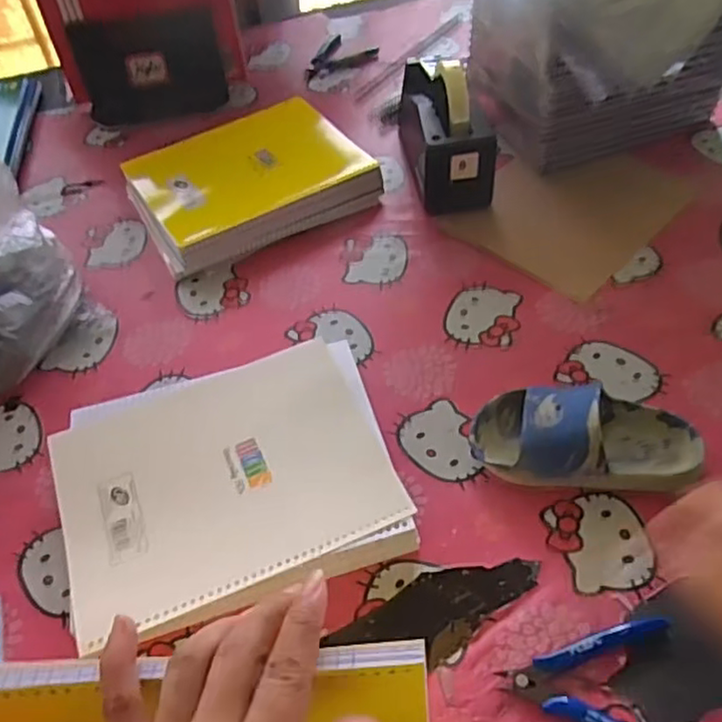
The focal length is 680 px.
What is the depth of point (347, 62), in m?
1.020
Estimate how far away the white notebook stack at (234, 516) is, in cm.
54.1
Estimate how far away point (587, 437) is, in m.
0.502
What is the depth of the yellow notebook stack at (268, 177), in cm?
79.7
